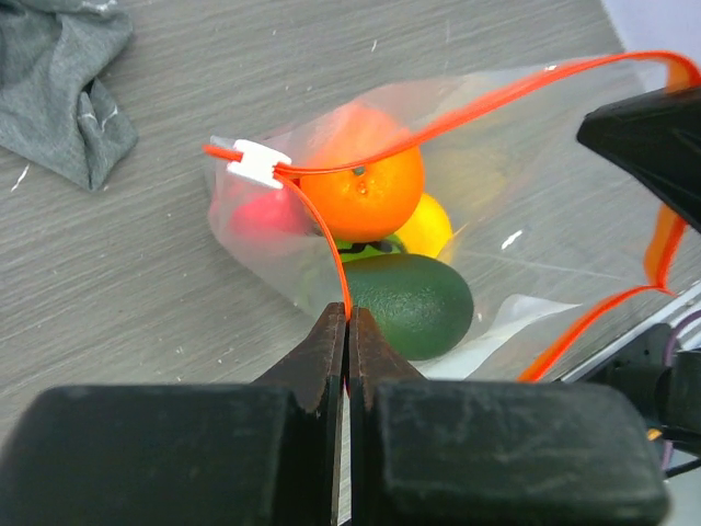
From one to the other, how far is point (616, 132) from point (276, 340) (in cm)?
29.1

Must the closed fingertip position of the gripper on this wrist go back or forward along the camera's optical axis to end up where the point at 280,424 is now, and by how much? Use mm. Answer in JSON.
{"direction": "back", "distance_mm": 114}

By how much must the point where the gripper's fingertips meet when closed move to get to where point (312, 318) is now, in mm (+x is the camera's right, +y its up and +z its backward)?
(-32, -31, -235)

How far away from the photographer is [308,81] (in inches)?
16.34

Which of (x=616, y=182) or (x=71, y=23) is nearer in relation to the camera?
(x=71, y=23)

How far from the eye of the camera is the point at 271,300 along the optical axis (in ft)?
1.238

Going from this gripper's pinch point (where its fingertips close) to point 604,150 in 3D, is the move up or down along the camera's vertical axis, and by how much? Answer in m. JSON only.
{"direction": "up", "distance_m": 0.065}

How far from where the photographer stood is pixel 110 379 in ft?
1.097

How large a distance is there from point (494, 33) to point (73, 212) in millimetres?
469

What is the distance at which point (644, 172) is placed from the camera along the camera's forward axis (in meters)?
0.170

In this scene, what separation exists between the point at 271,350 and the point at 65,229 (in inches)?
7.56

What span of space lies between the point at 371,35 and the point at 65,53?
0.277m

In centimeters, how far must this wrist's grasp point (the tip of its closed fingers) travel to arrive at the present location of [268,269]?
22.5

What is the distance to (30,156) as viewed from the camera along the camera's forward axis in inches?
12.42

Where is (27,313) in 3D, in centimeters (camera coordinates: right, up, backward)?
(-24.7, -3.7, -32.5)

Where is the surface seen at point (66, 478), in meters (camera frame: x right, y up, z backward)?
(-0.020, -0.015, -0.030)

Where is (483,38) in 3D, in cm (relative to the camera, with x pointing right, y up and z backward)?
(15.0, 25.5, -48.0)

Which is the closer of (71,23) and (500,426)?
(500,426)

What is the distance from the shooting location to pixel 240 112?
392 millimetres

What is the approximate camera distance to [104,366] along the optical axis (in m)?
0.335

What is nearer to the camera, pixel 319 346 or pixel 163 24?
pixel 319 346

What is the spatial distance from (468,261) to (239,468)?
0.425 meters

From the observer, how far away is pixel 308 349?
10.1cm

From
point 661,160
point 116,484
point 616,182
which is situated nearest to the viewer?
point 116,484

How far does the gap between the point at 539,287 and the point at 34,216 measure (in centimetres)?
47.0

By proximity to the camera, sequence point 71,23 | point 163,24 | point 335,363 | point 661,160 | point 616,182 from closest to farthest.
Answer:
point 335,363
point 661,160
point 71,23
point 163,24
point 616,182

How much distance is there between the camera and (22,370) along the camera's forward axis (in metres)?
0.319
